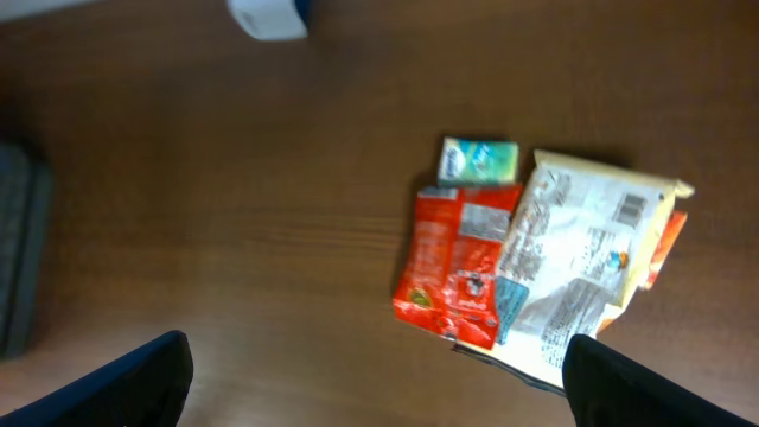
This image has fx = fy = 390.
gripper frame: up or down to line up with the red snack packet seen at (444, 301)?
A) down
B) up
A
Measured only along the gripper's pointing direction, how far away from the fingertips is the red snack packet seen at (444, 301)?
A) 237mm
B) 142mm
A
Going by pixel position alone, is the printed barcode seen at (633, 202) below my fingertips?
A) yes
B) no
B
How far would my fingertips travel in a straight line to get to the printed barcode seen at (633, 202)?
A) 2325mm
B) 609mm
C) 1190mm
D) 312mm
D
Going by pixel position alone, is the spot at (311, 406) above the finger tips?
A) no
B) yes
A
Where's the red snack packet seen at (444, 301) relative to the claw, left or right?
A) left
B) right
B
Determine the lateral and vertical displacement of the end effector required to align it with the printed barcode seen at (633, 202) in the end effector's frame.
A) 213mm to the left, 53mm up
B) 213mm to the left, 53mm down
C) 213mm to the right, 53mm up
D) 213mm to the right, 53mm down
D
